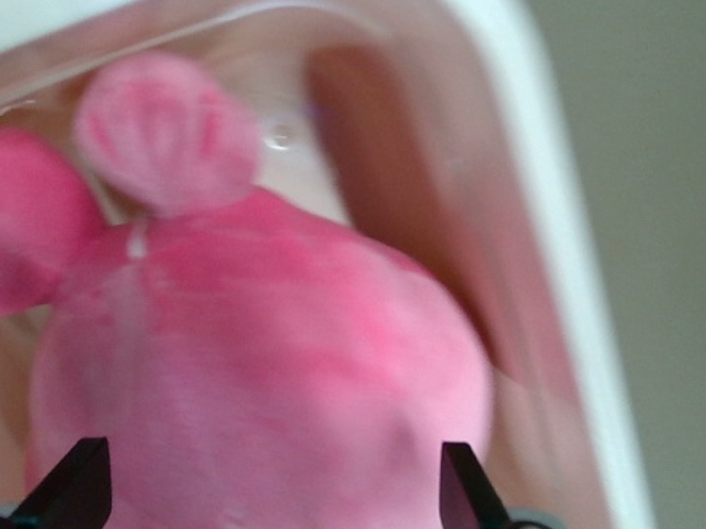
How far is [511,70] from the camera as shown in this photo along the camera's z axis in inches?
7.09

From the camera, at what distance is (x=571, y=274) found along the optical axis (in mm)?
200

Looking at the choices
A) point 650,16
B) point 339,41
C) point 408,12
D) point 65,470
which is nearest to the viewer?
point 65,470

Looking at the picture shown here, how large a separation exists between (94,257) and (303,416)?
0.08m

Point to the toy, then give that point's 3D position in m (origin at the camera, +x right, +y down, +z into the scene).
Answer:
(270, 365), at (-0.025, 0.030, 0.167)

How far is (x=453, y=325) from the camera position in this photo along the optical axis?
0.20m

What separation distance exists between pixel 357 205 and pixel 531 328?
9.3 centimetres

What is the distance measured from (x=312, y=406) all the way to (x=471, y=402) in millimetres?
61

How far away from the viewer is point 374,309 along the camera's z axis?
0.18 metres

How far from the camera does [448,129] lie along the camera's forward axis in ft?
0.70

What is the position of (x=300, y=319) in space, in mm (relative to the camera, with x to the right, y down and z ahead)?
(-16, 17, 172)

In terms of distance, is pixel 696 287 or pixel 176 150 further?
pixel 696 287

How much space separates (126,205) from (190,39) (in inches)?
2.59

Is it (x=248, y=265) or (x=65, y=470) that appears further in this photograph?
(x=248, y=265)

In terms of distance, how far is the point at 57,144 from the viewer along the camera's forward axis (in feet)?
0.67

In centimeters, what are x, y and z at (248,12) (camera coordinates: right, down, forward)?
(-3.9, -9.5, 20.6)

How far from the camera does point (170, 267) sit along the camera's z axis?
170 mm

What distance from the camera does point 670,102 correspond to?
0.30 m
